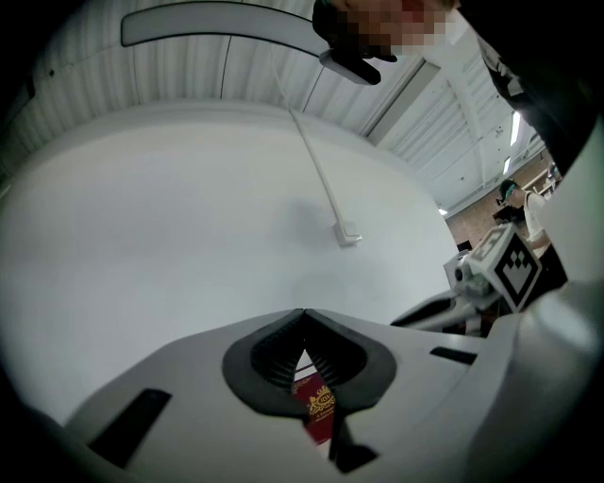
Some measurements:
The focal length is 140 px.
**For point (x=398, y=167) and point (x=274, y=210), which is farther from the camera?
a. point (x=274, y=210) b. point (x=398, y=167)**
b

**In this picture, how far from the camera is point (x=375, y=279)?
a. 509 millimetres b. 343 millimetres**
a

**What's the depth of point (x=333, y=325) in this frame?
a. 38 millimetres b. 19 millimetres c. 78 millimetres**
c

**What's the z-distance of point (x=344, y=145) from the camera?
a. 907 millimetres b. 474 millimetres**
a

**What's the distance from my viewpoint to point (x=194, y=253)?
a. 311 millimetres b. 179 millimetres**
a

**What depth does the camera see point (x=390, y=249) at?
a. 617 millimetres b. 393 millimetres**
a

